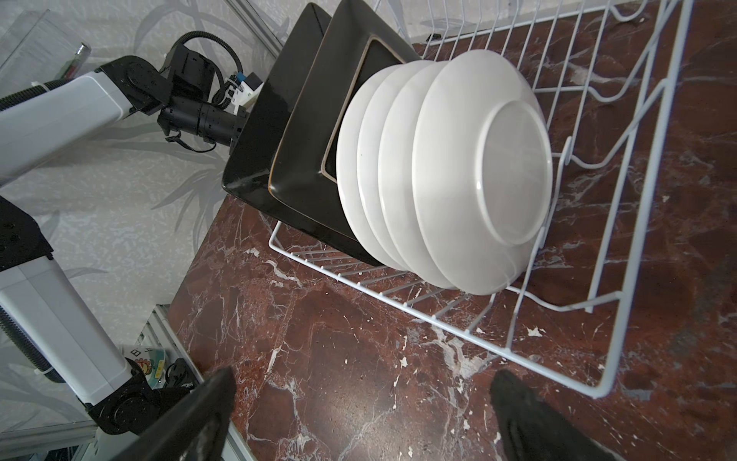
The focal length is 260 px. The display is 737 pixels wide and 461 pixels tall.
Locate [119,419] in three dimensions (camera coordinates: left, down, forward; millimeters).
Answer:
(333, 243, 359)

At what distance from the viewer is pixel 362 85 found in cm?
23.4

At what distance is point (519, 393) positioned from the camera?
77mm

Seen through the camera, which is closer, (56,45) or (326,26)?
(326,26)

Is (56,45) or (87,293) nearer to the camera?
(56,45)

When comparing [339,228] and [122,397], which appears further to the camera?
[122,397]

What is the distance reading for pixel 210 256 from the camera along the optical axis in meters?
0.622

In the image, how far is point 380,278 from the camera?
0.367 metres

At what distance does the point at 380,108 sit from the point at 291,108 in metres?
0.099

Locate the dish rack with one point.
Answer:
(438,321)

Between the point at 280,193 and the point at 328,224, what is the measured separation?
5.1 centimetres

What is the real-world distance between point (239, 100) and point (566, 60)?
0.518m

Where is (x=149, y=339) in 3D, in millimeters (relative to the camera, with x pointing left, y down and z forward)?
(517, 246, 639)

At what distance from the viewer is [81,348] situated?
13.18 inches

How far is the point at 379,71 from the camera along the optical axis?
0.241 meters

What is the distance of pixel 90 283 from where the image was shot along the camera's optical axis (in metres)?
0.577

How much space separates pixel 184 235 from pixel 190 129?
1.141ft

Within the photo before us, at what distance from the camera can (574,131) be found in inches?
11.66
